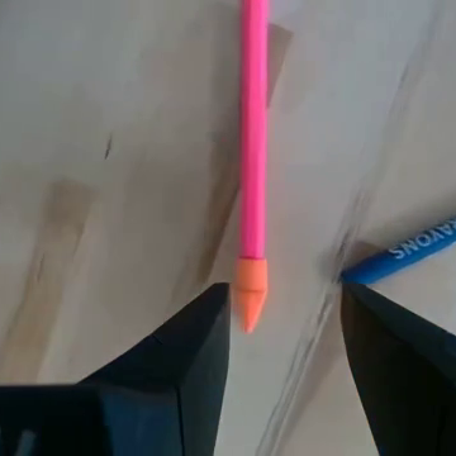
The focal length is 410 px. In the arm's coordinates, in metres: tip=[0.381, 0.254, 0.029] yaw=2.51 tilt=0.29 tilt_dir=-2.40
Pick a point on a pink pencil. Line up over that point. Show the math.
Pink pencil: pixel (251, 267)
Spot straight below the gripper: (276, 275)
Error right in the image: about -0.009 m
Error up in the image: about 0.004 m
Image right, in the arm's axes = (cos(yaw), sin(yaw)) = (cos(2.51), sin(2.51)) = (-0.807, 0.590)
Image up, in the arm's axes = (-sin(yaw), cos(yaw)) = (-0.590, -0.807)
Move = error right * image right + error up * image up = -0.009 * (-0.807, 0.590) + 0.004 * (-0.590, -0.807) = (0.005, -0.009) m
Goal = tip + move = (0.381, 0.254) + (0.005, -0.009) = (0.386, 0.245) m
Distance to move = sqrt(0.005^2 + (-0.009)^2) = 0.010 m
Lined up before moving (within 0.02 m)? 0.010 < 0.02, so yes
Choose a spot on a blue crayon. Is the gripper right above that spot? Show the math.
Blue crayon: pixel (437, 238)
Spot straight below the gripper: (276, 275)
Error right in the image: about 0.056 m
Error up in the image: about 0.014 m
Image right, in the arm's axes = (cos(yaw), sin(yaw)) = (cos(2.51), sin(2.51)) = (-0.807, 0.590)
Image up, in the arm's axes = (-sin(yaw), cos(yaw)) = (-0.590, -0.807)
Move = error right * image right + error up * image up = 0.056 * (-0.807, 0.590) + 0.014 * (-0.590, -0.807) = (-0.053, 0.022) m
Goal = tip + move = (0.381, 0.254) + (-0.053, 0.022) = (0.328, 0.276) m
Distance to move = sqrt((-0.053)^2 + 0.022^2) = 0.057 m
Lined up (within 0.02 m)? 0.057 >= 0.02, so no
